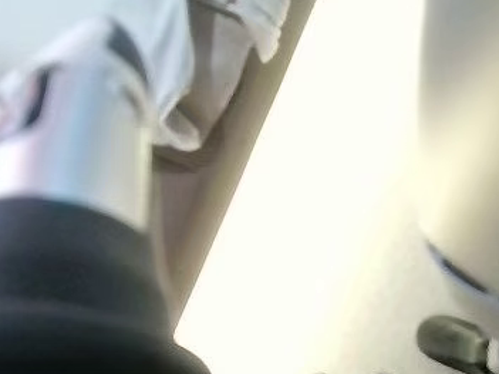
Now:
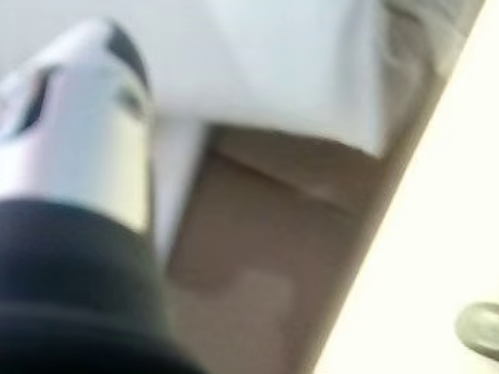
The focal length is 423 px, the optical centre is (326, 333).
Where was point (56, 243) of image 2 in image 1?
on the gripper
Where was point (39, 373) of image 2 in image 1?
on the gripper
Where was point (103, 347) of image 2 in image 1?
on the gripper
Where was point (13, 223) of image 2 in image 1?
on the gripper
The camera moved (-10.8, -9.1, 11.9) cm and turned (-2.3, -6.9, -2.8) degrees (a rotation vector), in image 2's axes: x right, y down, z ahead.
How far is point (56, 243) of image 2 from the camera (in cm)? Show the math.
Match in image 1: it moves with the camera, so can't triangulate
Estimated depth ≈ 4.7 cm
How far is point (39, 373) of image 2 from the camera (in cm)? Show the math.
Match in image 1: it moves with the camera, so can't triangulate
Estimated depth ≈ 4.5 cm
